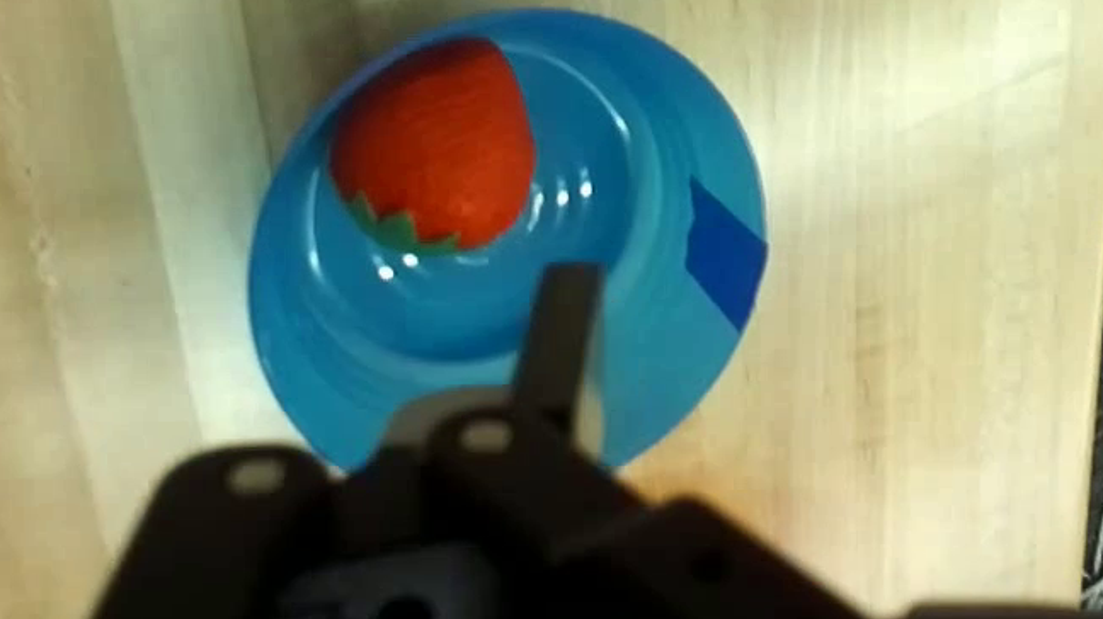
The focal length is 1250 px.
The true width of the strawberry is 2 inches.
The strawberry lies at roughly 11 inches from the camera.
